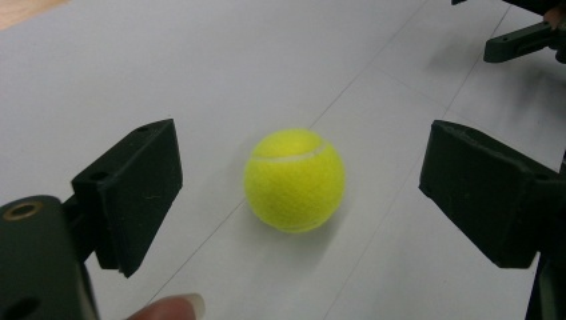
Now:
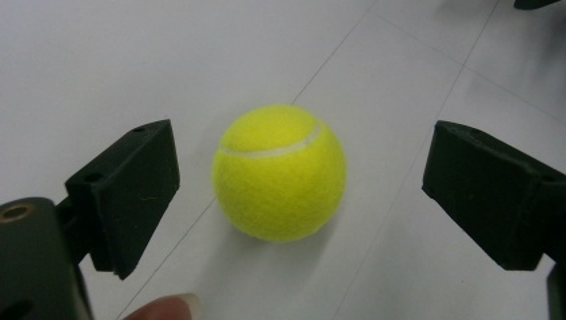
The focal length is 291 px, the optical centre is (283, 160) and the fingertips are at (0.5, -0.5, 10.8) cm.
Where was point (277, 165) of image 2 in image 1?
[293, 166]
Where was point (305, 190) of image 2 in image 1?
[312, 185]
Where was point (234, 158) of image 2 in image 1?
[262, 162]
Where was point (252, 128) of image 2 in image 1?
[276, 141]
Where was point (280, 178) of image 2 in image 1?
[295, 176]
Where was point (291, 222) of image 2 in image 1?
[301, 210]
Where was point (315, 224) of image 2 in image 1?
[320, 215]
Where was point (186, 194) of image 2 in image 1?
[219, 196]
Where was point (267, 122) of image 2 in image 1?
[287, 138]
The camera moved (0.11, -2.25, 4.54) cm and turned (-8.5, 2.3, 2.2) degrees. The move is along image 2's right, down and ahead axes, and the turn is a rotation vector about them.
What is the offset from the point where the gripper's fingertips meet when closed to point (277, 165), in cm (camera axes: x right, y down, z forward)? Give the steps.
In image 1: (293, 166)
Lens distortion: small
With the camera's turn undone = (293, 166) rotated by (8.5, -2.3, -2.2) degrees = (281, 122)
Shift in y = 122 - 165 = -43 px
Pixels from centre = 122 - 160 = -38 px
Depth = (focal length * move down - pixels from centre * move ahead) / shift = (291 * (-2.25) - (-38) * 4.54) / (-43) = (-654.75 - (-172.52)) / (-43) = -482.23 / (-43) = 11.2 cm
Right of the camera = (x - centre x) * depth / focal length = (277 - 283) * 11.2 / 291 = -0.2 cm
Down from the camera = (y - centre y) * depth / focal length = (165 - 160) * 11.2 / 291 = 0.2 cm
From the fingertips = (right, down, depth) - fingertips = (-0.2, 0.2, 11.2) - (0.5, -0.5, 10.8) = (-0.7, 0.7, 0.4) cm
Between the fingers? yes
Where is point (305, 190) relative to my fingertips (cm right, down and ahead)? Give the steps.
In image 1: (312, 185)
Lens distortion: small
With the camera's turn undone = (312, 185) rotated by (8.5, -2.3, -2.2) degrees = (300, 141)
Shift in y = 141 - 190 = -49 px
Pixels from centre = 141 - 160 = -19 px
Depth = (focal length * move down - pixels from centre * move ahead) / shift = (291 * (-2.25) - (-19) * 4.54) / (-49) = (-654.75 - (-86.26)) / (-49) = -568.49 / (-49) = 11.6 cm
Right of the camera = (x - centre x) * depth / focal length = (305 - 283) * 11.6 / 291 = 0.9 cm
Down from the camera = (y - centre y) * depth / focal length = (190 - 160) * 11.6 / 291 = 1.2 cm
From the fingertips = (right, down, depth) - fingertips = (0.9, 1.2, 11.6) - (0.5, -0.5, 10.8) = (0.4, 1.7, 0.8) cm
Between the fingers? no
